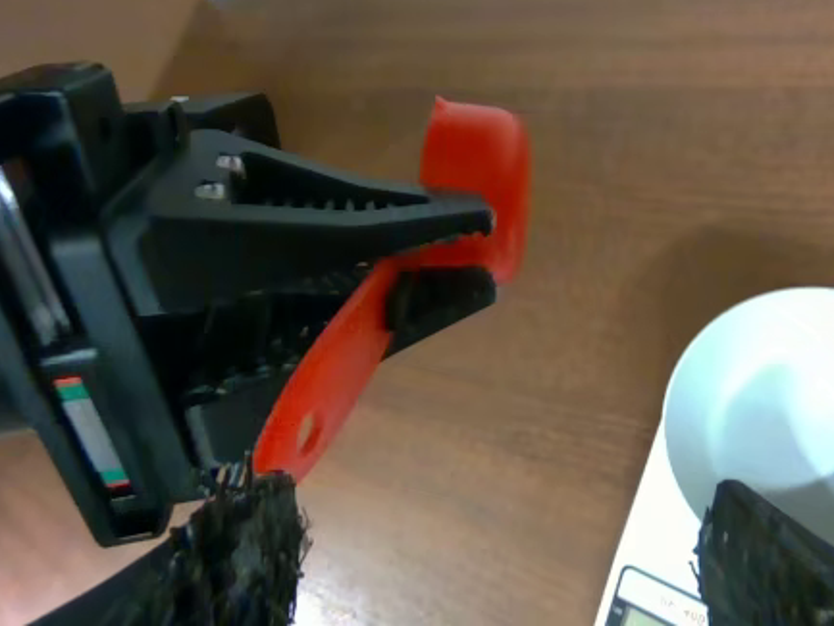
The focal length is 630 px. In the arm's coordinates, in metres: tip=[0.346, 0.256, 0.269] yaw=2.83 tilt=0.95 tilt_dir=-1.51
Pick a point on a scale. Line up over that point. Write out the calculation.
Scale: at (651, 598)
Spot straight below the gripper: (751, 545)
Offset right in the image: about -0.048 m
Offset up in the image: about -0.024 m
Image right, in the arm's axes = (cos(yaw), sin(yaw)) = (cos(2.83), sin(2.83)) = (-0.952, 0.307)
Image up, in the arm's axes = (-sin(yaw), cos(yaw)) = (-0.307, -0.952)
Move = offset right * image right + offset up * image up = -0.048 * (-0.952, 0.307) + (-0.024) * (-0.307, -0.952) = (0.053, 0.008) m
New position = tip + move = (0.346, 0.256) + (0.053, 0.008) = (0.399, 0.264) m
Length of the move = sqrt(0.053^2 + 0.008^2) = 0.054 m
Already lined up (within 0.02 m)? 0.054 >= 0.02, so no
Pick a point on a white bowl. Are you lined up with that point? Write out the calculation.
White bowl: at (823, 411)
Spot straight below the gripper: (751, 545)
Offset right in the image: about 0.046 m
Offset up in the image: about 0.057 m
Image right, in the arm's axes = (cos(yaw), sin(yaw)) = (cos(2.83), sin(2.83)) = (-0.952, 0.307)
Image up, in the arm's axes = (-sin(yaw), cos(yaw)) = (-0.307, -0.952)
Move = offset right * image right + offset up * image up = 0.046 * (-0.952, 0.307) + 0.057 * (-0.307, -0.952) = (-0.061, -0.040) m
New position = tip + move = (0.346, 0.256) + (-0.061, -0.040) = (0.285, 0.216) m
Length of the move = sqrt((-0.061)^2 + (-0.040)^2) = 0.073 m
Lined up (within 0.02 m)? 0.073 >= 0.02, so no
